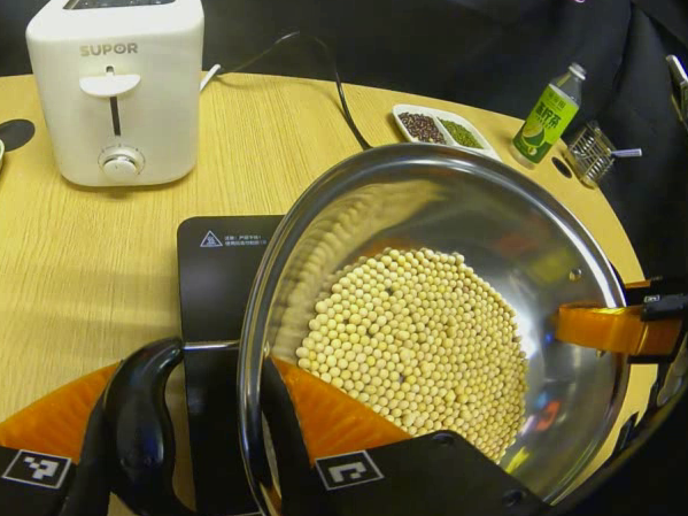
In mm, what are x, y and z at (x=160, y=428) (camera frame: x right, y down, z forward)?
(-48, 60, 89)

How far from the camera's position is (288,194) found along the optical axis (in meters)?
0.306

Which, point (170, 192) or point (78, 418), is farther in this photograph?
point (170, 192)

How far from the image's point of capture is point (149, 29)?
5.46 inches

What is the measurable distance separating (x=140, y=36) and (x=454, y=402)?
292 mm

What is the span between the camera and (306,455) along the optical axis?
0.264 feet

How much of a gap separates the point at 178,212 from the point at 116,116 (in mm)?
97

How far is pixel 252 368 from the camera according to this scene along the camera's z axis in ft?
0.357

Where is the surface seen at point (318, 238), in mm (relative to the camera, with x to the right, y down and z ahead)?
(-12, -10, 169)

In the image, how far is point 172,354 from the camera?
11.8cm

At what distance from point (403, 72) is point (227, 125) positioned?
1.262 feet

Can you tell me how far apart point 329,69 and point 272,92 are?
0.159 metres

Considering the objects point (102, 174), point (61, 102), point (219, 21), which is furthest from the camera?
point (219, 21)

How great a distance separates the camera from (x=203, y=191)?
270 mm

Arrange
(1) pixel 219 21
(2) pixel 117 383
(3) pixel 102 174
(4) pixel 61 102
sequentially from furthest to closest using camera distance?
(1) pixel 219 21 > (3) pixel 102 174 > (4) pixel 61 102 > (2) pixel 117 383

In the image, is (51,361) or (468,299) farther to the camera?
(468,299)

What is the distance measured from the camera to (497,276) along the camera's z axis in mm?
257

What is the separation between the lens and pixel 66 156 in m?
0.188

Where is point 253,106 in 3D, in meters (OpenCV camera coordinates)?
(-0.091, -0.189, 0.360)

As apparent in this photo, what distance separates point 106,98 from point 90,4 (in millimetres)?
83

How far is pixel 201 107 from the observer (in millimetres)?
329

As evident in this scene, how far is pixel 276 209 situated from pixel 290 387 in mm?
203

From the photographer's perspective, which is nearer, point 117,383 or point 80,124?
point 117,383
